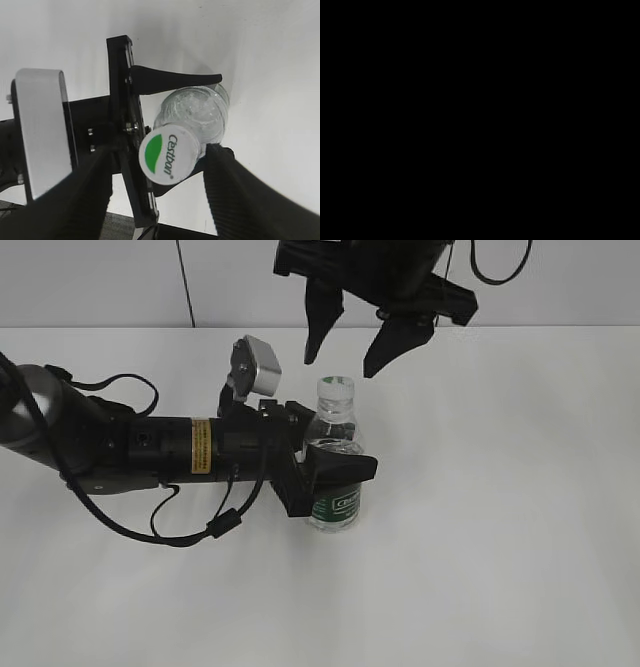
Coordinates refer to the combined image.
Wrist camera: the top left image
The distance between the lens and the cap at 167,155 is 14 centimetres.
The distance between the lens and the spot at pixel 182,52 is 30 centimetres.
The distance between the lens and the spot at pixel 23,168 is 13 centimetres.
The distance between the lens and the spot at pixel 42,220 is 6 centimetres.
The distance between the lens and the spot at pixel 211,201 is 11 centimetres.
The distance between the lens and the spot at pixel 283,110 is 28 centimetres.
